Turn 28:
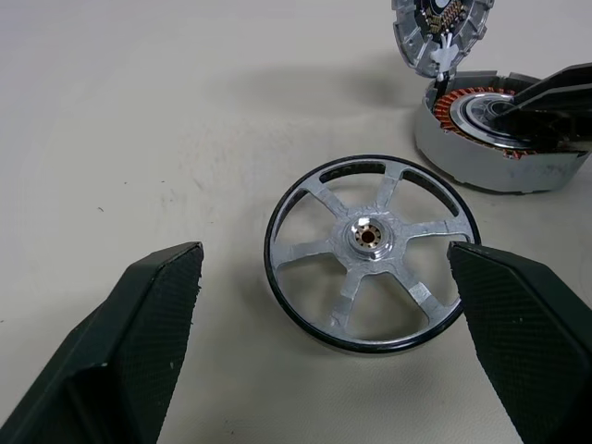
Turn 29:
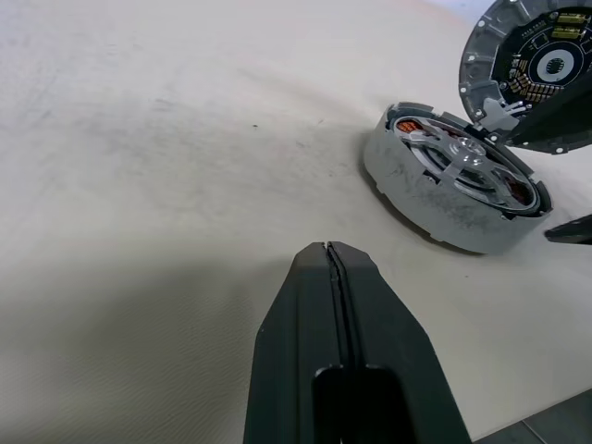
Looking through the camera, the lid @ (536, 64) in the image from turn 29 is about 0.17m away.
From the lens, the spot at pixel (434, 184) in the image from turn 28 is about 0.16m away.
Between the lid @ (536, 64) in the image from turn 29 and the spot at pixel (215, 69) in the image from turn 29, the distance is 0.17m.
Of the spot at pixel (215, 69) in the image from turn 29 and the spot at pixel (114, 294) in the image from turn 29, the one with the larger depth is the spot at pixel (215, 69) in the image from turn 29.
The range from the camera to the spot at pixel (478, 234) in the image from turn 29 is 0.16m.
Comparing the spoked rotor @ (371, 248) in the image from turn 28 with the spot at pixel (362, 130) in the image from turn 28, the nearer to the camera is the spoked rotor @ (371, 248) in the image from turn 28.
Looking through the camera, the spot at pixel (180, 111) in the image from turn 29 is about 0.17m away.
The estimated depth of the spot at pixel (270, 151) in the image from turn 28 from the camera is 0.22m.
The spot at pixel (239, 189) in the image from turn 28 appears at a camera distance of 0.20m.
